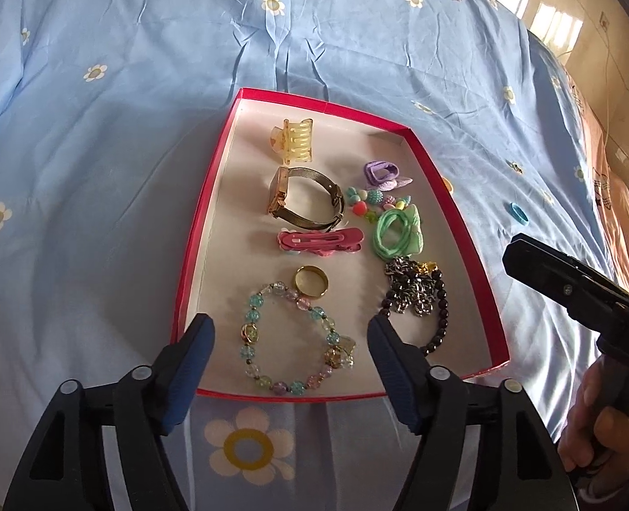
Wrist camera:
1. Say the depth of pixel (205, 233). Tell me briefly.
6.5 inches.
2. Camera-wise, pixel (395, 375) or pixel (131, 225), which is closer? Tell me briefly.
Pretty sure it's pixel (395, 375).
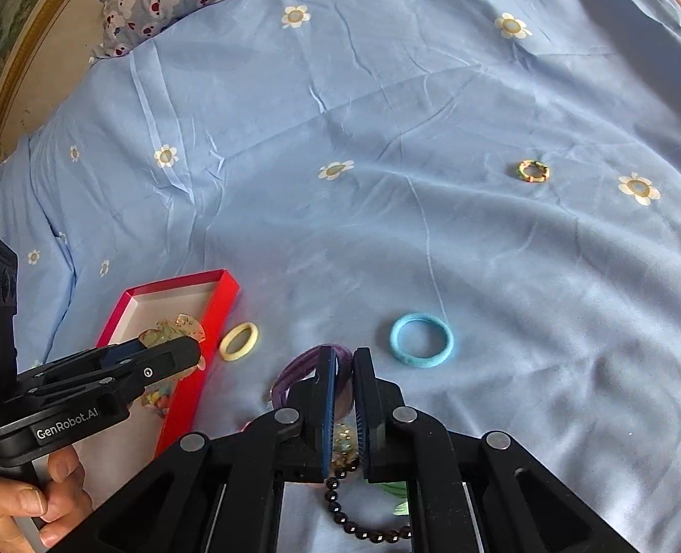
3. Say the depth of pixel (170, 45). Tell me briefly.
14.9 inches.
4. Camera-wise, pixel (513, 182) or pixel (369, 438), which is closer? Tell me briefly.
Pretty sure it's pixel (369, 438).
